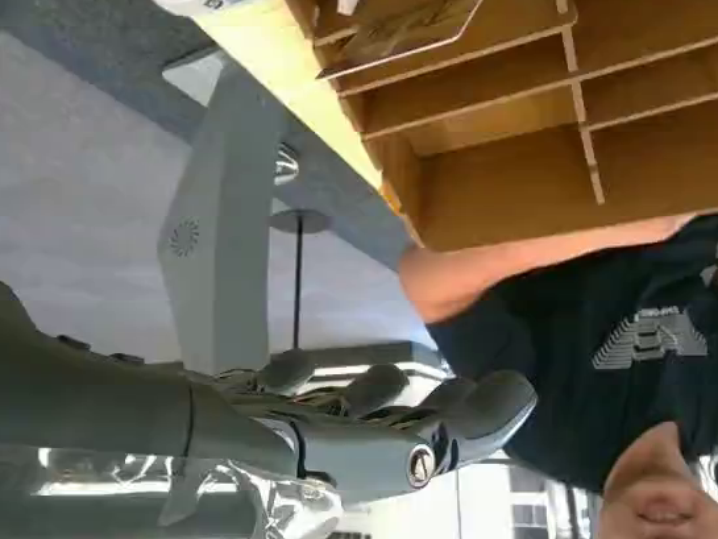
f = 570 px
[INFO] closest to lens, the point at <672, 365> or the point at <485, 223>: the point at <485, 223>
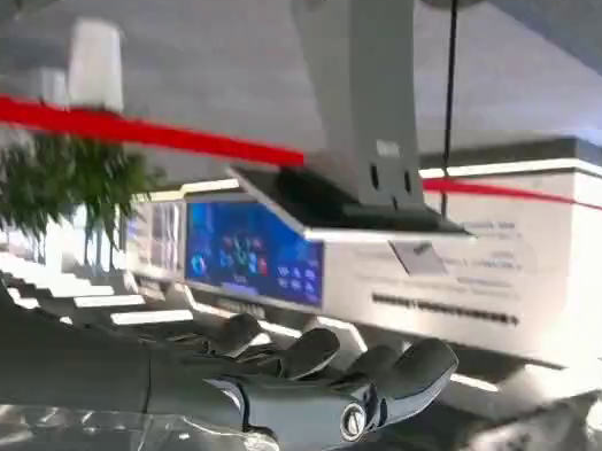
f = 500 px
[INFO] closest to lens, the point at <455, 305> or the point at <383, 184>: the point at <383, 184>
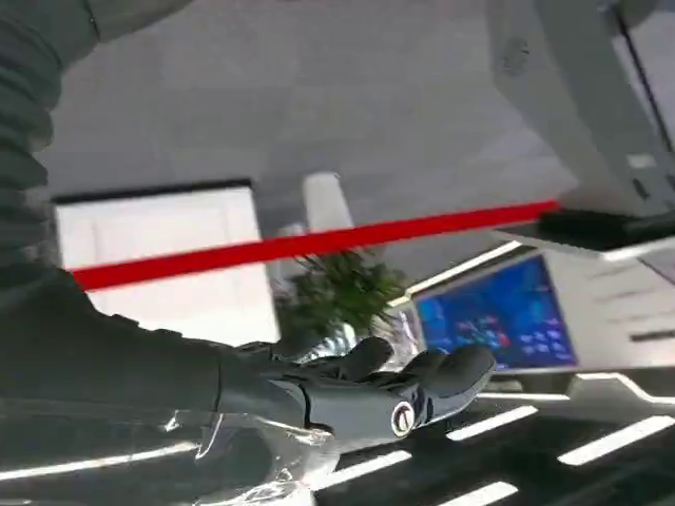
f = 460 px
[INFO] closest to lens, the point at <160, 95> or the point at <601, 298>: the point at <160, 95>
